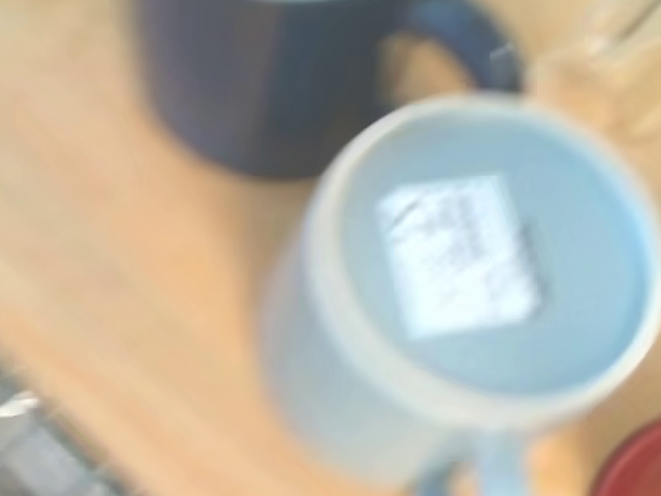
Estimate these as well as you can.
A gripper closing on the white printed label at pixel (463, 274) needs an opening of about 3.1 centimeters.
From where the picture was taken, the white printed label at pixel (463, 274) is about 20.2 centimeters away.
